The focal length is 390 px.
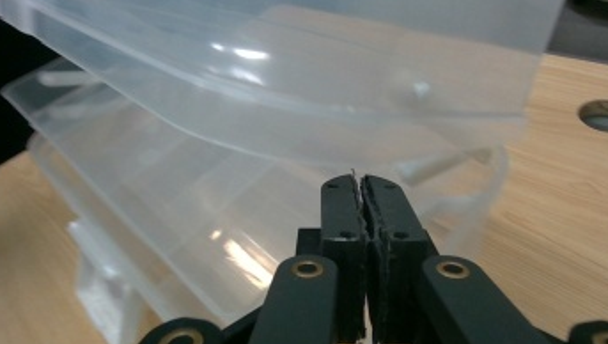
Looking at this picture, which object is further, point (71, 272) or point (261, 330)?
point (71, 272)

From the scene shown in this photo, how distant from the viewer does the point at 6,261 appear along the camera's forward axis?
0.38m

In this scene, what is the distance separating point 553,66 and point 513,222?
0.23 metres

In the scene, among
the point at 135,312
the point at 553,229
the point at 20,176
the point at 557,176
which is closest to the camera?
the point at 135,312

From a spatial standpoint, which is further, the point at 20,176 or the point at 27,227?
the point at 20,176

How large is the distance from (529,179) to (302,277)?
0.995 feet

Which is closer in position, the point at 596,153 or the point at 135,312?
the point at 135,312

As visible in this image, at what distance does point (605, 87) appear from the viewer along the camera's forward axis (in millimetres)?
365

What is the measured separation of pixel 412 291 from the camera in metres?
0.08

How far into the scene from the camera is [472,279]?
67 millimetres

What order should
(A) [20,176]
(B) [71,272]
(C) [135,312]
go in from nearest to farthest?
(C) [135,312]
(B) [71,272]
(A) [20,176]

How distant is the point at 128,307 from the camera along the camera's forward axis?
217 mm

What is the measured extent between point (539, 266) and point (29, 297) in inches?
16.06

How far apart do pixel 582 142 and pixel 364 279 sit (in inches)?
13.29

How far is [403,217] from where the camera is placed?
0.09 metres

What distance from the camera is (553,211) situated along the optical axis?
28.1cm

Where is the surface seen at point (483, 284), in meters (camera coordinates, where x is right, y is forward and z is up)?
(0.031, 0.065, -0.020)

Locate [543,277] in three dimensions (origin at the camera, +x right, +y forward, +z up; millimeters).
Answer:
(162, 248, -71)

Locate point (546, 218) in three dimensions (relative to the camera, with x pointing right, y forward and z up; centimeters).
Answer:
(18.4, 27.9, -3.5)

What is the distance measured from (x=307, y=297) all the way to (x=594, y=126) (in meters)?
0.38

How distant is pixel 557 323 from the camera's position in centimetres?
22.6

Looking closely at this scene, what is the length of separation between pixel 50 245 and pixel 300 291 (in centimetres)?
39.8

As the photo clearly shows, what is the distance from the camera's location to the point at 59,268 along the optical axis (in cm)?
35.4
